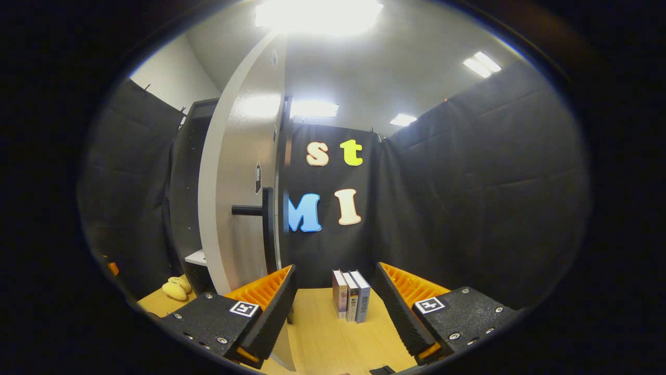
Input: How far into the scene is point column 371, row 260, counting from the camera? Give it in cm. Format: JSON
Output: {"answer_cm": 105.6}
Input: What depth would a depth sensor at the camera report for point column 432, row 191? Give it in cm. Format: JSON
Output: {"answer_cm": 77.6}
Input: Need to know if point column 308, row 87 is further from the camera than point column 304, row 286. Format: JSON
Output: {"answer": true}
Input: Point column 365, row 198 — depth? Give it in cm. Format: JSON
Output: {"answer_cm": 119.9}
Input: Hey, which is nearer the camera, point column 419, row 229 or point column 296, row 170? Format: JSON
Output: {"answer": "point column 419, row 229"}
